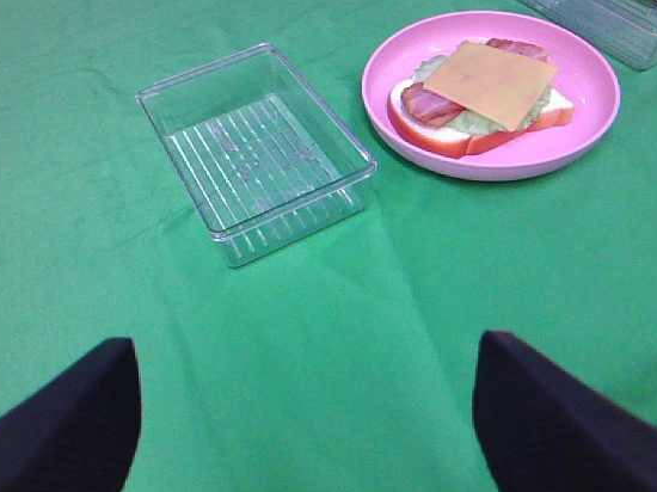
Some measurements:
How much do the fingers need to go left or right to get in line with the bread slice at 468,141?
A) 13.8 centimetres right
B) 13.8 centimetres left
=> A
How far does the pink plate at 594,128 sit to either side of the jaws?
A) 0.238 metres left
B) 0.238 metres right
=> B
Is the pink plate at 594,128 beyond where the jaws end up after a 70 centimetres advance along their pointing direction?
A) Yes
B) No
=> B
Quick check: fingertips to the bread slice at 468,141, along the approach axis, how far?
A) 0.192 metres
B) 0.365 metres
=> B
